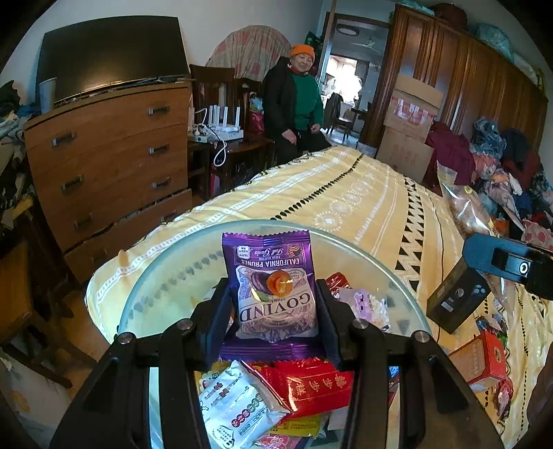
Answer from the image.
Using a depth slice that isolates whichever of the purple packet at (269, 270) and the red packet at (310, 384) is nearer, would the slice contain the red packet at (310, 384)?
no

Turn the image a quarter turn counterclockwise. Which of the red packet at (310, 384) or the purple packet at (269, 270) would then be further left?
the purple packet

